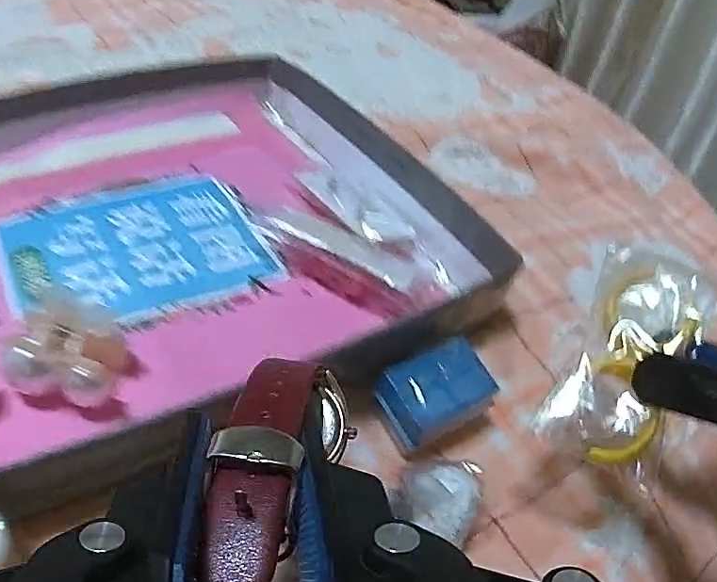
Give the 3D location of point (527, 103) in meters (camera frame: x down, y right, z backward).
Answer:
(-0.166, 0.157, -0.492)

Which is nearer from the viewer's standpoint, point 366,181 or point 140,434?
point 140,434

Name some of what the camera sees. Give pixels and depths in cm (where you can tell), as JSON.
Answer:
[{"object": "small blue box", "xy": [435, 391], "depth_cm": 22.0}, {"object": "dark red leather strap", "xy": [247, 518], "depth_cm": 9.4}, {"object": "small clear bag", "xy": [440, 490]}]

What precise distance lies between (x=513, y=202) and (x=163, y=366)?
9.79 inches

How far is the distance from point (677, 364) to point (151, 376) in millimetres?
189

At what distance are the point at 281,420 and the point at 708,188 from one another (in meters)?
1.620

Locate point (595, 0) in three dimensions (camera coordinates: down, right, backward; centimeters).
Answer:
(-81.2, 71.9, -142.4)

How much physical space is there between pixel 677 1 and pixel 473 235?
1.419 meters

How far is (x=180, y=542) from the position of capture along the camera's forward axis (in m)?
0.077

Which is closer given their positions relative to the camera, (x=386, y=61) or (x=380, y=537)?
(x=380, y=537)

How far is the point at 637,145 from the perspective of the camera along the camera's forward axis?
1.603 feet

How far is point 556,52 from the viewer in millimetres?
1592

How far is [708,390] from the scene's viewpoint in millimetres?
158

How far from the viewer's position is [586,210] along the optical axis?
0.389 metres

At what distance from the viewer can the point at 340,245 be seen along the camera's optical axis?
25.9 centimetres

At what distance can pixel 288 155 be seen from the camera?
1.124ft

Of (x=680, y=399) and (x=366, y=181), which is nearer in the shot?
(x=680, y=399)

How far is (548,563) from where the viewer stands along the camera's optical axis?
20.4 cm
